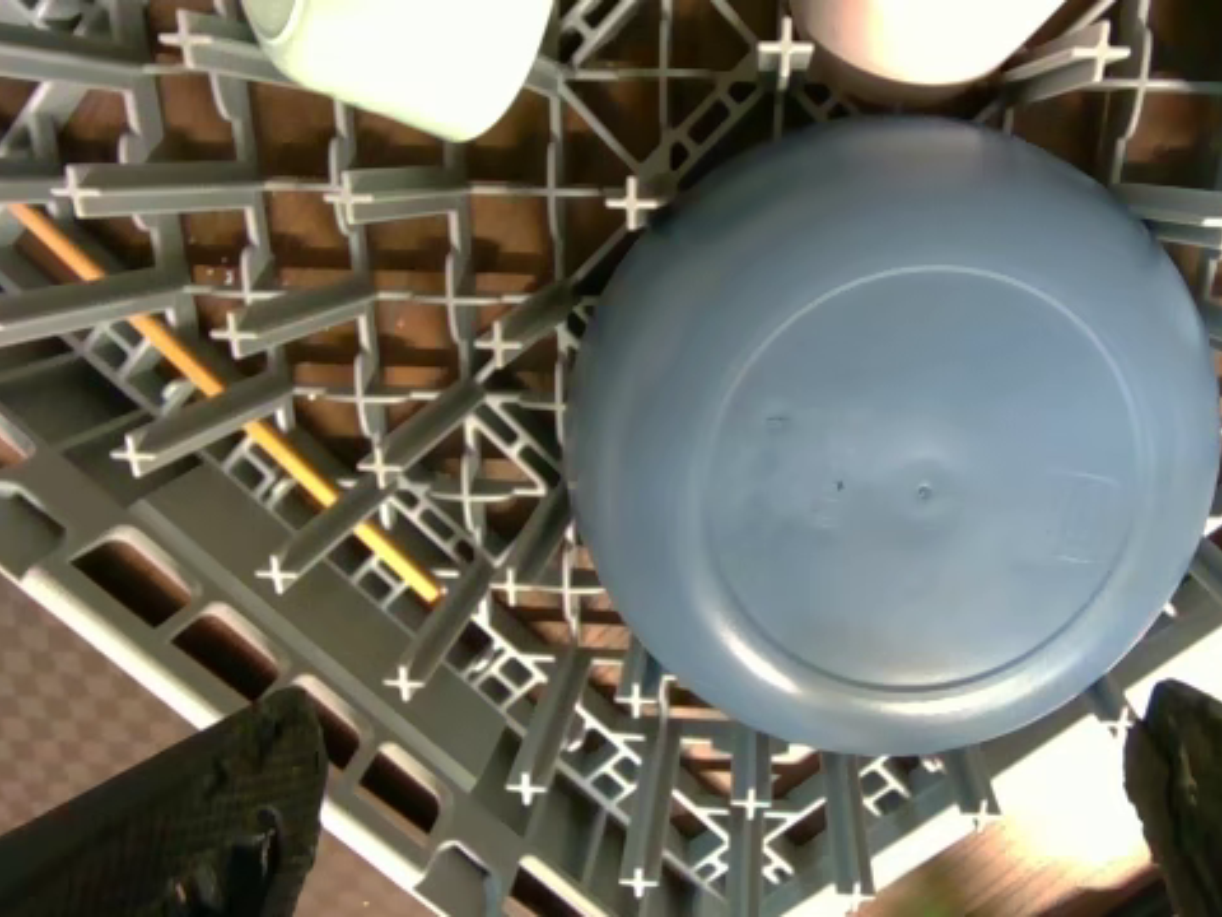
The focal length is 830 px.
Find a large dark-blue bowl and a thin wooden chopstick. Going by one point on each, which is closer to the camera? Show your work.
Large dark-blue bowl: pixel (894, 434), depth ≈ 21.4 cm
Thin wooden chopstick: pixel (212, 383), depth ≈ 31.1 cm
Comparison: 21.4 < 31.1
Answer: large dark-blue bowl
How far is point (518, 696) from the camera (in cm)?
35.7
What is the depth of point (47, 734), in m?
0.398
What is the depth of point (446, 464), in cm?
32.7
